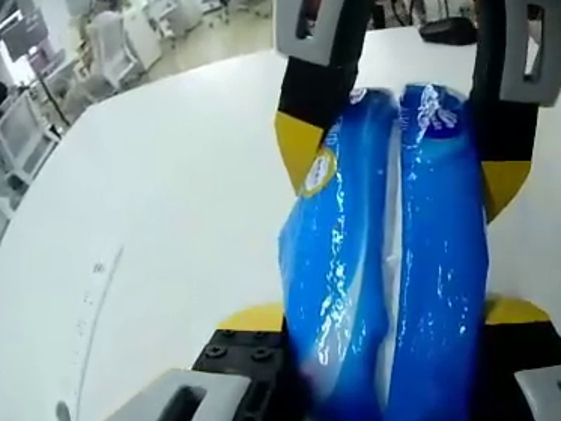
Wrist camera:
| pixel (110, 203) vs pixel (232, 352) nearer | Pixel (232, 352) |
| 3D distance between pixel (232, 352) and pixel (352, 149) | 7.4 centimetres |
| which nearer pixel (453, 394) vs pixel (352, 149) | Pixel (453, 394) |
